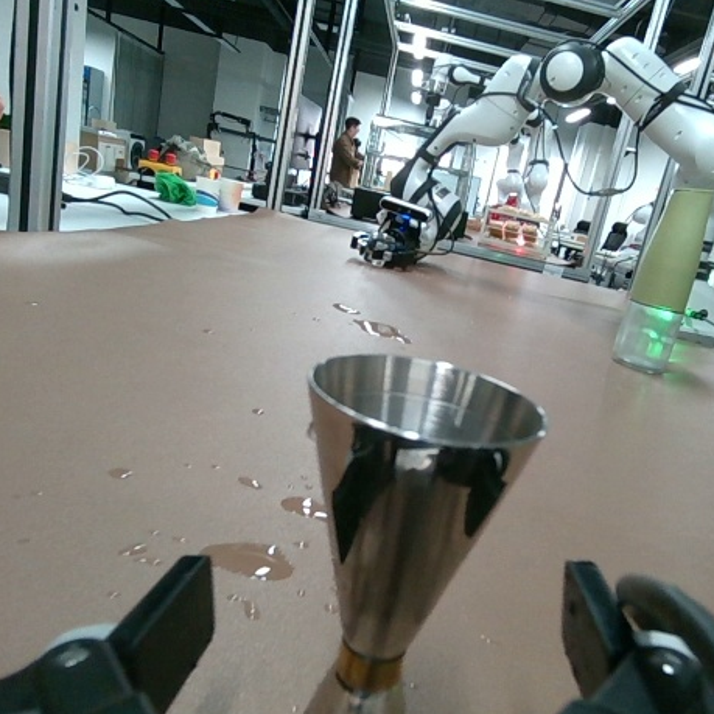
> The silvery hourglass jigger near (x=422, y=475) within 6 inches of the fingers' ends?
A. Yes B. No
A. Yes
